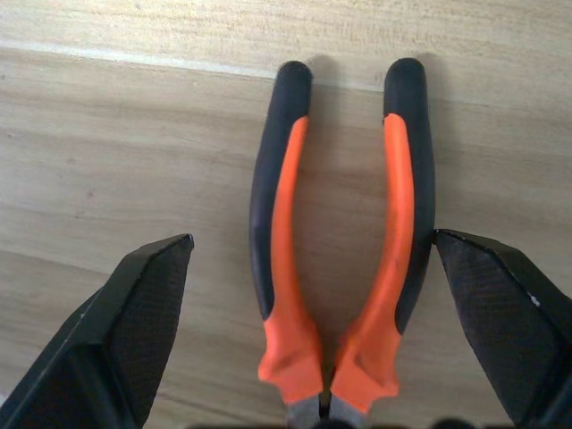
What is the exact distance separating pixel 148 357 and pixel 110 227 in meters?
0.074

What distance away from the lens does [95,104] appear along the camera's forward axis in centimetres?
13.0

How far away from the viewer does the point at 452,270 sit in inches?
3.56

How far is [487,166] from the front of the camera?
11.1 centimetres

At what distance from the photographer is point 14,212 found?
138 millimetres

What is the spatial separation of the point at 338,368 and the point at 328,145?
7.0cm

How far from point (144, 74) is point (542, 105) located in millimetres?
133

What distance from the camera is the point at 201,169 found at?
125 millimetres

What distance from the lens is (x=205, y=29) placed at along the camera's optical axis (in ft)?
0.402

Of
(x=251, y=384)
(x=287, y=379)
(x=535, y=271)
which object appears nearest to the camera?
(x=535, y=271)

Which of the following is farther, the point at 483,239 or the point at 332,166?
the point at 332,166

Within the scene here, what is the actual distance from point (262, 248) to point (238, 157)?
0.118ft

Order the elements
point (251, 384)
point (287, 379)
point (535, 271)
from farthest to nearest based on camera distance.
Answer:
point (251, 384) > point (287, 379) > point (535, 271)

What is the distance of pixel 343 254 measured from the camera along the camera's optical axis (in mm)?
116

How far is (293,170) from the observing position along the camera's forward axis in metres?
0.107

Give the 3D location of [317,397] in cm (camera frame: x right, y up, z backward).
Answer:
(1.1, -5.5, -10.5)

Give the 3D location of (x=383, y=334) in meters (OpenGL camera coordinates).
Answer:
(0.030, -0.035, -0.101)

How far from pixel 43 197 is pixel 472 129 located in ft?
0.513

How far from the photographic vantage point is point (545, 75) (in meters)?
0.108

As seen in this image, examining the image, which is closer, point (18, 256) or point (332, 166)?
point (332, 166)

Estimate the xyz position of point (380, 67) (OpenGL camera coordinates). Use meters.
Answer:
(0.033, 0.048, -0.115)

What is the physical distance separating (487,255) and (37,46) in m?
0.165

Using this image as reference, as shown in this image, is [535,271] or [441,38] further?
[441,38]
